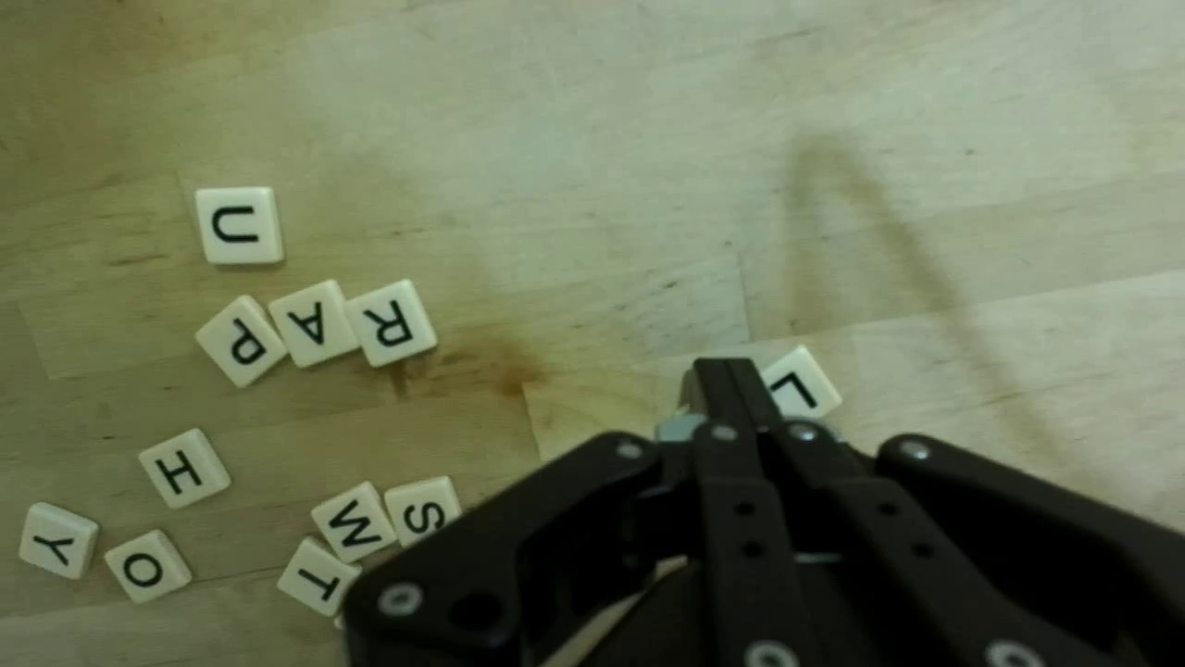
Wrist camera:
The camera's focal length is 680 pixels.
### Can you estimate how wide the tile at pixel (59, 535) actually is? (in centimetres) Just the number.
2.0

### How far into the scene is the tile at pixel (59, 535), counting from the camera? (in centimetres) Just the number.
19.6

